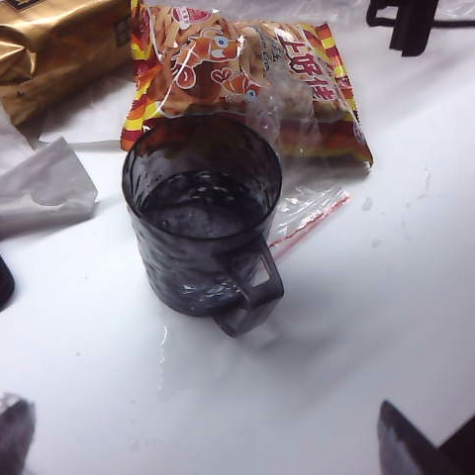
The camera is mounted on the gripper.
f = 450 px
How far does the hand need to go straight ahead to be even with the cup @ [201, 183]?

about 0.186 meters

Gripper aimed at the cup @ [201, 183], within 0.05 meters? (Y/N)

Y

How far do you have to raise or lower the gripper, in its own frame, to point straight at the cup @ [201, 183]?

down by 0.022 meters

